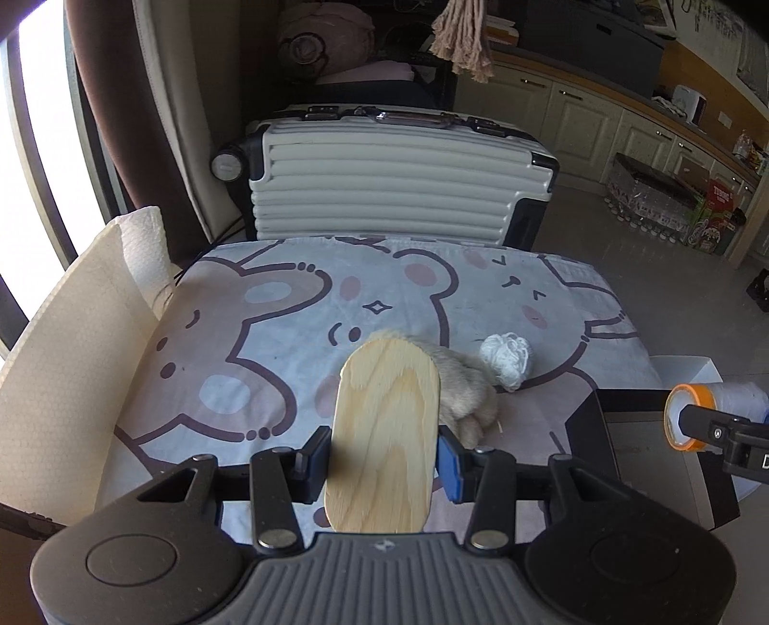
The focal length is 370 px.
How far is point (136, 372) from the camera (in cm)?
37.5
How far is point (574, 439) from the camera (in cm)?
35.0
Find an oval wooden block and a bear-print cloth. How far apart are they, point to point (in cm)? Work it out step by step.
Oval wooden block: pixel (385, 419), depth ≈ 13.8 cm
Bear-print cloth: pixel (257, 332), depth ≈ 41.5 cm
Difference across the image ≈ 15.9 cm
Depth difference = 41.5 − 13.8 = 27.7 cm
Distance = √(difference across the image² + depth difference²) = √(15.9² + 27.7²) = 31.9 cm
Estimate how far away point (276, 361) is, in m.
0.392
